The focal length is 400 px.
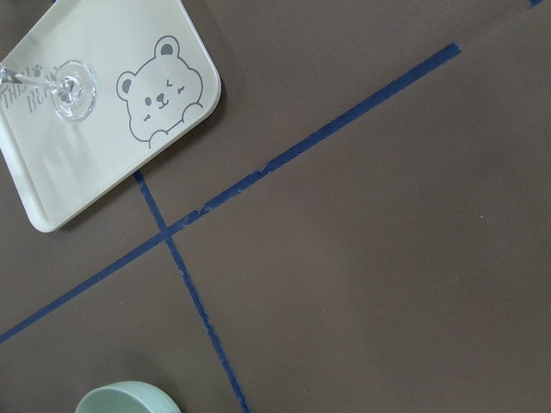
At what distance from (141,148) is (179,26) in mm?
132

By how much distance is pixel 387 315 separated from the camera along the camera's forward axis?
339mm

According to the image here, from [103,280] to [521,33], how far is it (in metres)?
0.47

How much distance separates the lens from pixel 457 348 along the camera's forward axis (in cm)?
31.9

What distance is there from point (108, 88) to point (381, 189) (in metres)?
0.32

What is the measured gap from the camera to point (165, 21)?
1.345ft

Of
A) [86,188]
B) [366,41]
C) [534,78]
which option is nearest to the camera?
[534,78]

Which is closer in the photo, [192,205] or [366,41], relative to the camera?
[366,41]

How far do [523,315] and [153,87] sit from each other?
39.6 cm

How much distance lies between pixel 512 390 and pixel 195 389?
0.972ft

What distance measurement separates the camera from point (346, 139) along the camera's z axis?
345 millimetres

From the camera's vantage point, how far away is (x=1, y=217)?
534 millimetres

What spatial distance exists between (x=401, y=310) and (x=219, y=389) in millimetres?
208

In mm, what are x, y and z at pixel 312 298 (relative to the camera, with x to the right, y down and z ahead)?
(33, 86, 365)

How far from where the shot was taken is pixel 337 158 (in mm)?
349

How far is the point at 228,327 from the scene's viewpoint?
0.40 meters

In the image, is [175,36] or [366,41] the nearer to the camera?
[366,41]

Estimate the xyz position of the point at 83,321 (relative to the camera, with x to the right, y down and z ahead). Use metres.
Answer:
(-0.235, 0.141, 0.482)

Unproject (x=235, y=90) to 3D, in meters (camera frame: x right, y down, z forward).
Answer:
(-0.040, -0.111, 0.384)

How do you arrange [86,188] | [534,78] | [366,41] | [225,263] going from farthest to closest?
1. [86,188]
2. [225,263]
3. [366,41]
4. [534,78]

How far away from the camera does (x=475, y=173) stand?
307mm

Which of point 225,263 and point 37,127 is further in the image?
point 37,127

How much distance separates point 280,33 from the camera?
36.3 cm
